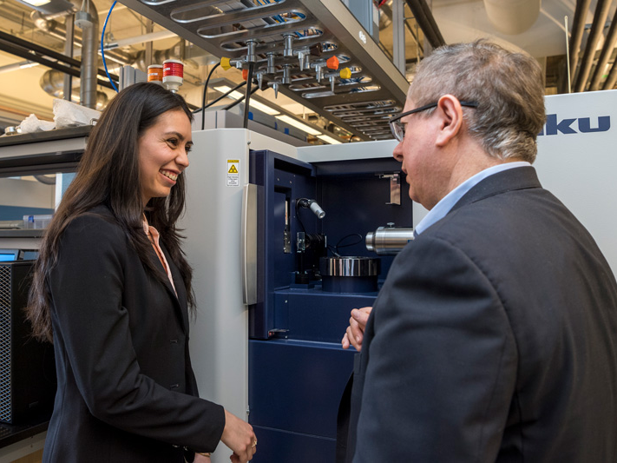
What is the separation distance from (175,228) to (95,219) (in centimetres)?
40

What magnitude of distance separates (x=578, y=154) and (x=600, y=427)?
32.7 inches

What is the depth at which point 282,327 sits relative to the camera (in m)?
1.37

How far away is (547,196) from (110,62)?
537 cm

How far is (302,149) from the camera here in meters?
1.55

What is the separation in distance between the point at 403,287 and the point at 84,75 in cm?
329

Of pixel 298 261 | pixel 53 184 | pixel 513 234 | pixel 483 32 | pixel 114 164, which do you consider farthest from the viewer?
pixel 53 184

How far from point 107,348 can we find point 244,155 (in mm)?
646

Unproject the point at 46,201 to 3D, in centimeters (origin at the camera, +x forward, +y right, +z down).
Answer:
(585, -327, -37)

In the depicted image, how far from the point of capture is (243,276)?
1287mm

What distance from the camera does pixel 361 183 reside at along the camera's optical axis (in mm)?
1651

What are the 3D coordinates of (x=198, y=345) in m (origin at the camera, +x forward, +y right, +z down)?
(1.30, -0.30, 0.31)

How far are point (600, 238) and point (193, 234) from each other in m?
1.05

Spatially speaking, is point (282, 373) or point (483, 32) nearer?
point (282, 373)

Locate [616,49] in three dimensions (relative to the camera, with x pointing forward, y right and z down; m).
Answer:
(4.07, 2.62, -1.55)

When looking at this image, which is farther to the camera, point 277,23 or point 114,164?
point 277,23

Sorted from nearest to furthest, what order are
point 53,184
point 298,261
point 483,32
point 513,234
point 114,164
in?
point 513,234 → point 114,164 → point 298,261 → point 483,32 → point 53,184

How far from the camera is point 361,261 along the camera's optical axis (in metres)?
1.35

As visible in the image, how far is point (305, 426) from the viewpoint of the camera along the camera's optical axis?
1.30 metres

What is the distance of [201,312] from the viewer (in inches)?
51.1

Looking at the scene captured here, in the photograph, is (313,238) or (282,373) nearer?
(282,373)

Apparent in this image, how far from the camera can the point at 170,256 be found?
3.87 feet

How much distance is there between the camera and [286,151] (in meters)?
1.48
